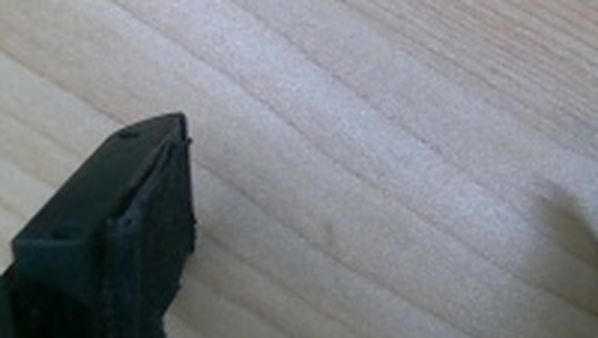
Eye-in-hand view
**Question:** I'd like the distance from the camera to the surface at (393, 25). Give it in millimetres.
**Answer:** Around 122 millimetres

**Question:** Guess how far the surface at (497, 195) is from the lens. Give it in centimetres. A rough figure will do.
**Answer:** Around 11 centimetres

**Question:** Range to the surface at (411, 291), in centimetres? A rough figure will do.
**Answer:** Around 11 centimetres

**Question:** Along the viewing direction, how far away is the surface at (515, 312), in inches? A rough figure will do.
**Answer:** Around 4 inches

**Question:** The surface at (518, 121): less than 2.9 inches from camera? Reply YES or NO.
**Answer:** NO

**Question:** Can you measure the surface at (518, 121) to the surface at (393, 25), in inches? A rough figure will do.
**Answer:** Around 1 inch

